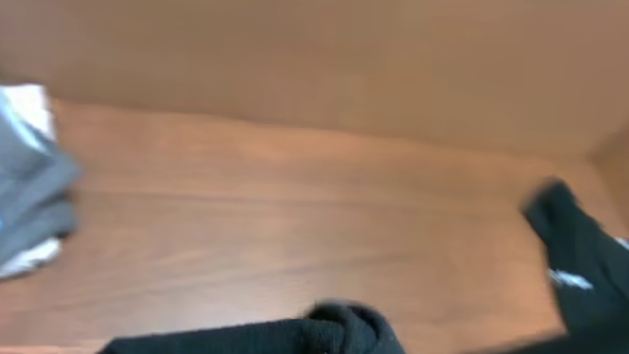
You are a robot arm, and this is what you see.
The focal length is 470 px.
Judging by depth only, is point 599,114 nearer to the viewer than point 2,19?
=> No
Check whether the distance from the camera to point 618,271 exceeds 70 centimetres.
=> Yes
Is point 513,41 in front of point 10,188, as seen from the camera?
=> No
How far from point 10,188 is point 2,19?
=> 21.4 centimetres
